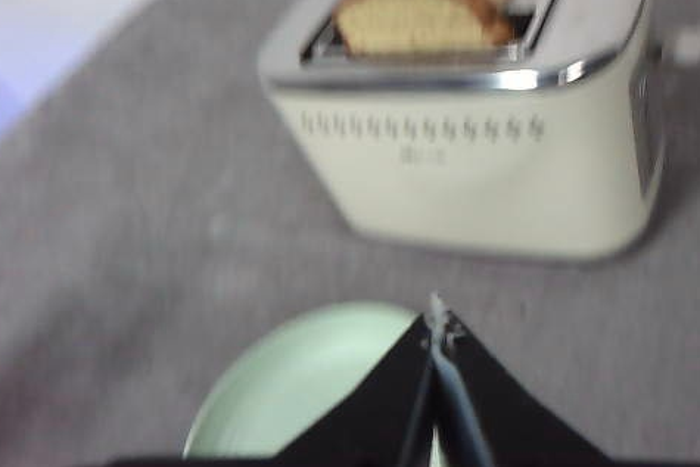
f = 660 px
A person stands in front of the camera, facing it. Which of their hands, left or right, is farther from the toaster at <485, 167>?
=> right
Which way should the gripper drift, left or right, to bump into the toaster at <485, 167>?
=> right
